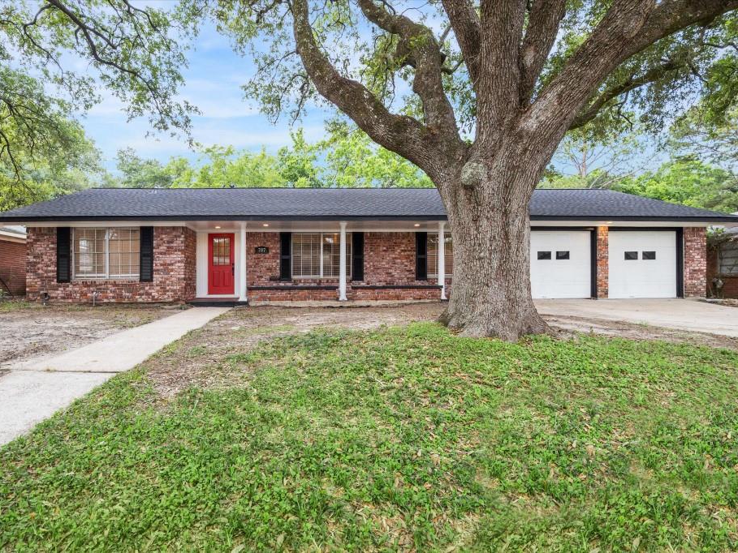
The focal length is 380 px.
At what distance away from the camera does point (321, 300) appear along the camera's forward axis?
11538 millimetres

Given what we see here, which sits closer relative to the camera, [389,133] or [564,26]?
[389,133]

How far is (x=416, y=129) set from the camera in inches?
217

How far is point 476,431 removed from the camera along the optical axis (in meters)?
2.72

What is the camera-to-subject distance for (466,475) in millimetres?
2292

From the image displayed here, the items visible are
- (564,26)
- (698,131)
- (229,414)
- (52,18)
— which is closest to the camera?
(229,414)

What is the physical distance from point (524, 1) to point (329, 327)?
5427 millimetres

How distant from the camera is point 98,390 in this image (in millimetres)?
3500

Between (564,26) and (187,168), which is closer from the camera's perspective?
(564,26)

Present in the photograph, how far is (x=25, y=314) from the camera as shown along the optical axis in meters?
8.75

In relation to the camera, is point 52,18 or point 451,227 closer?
point 451,227

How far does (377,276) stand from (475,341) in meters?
7.92

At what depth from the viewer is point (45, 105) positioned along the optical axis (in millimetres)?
11470

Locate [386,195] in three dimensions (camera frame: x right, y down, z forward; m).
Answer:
(0.62, -2.99, 14.05)

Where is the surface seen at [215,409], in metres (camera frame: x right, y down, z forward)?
(-1.21, 1.05, 2.99)

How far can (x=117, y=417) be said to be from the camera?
114 inches

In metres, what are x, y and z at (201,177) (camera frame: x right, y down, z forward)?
(-11.89, -7.01, 27.05)

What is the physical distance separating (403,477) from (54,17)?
13.3m

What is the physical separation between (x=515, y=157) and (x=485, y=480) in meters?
3.90

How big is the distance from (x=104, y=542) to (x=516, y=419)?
2563 millimetres

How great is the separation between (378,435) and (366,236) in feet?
32.5

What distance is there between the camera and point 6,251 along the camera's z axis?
49.5ft

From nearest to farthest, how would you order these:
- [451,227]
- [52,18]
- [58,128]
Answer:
[451,227] < [52,18] < [58,128]
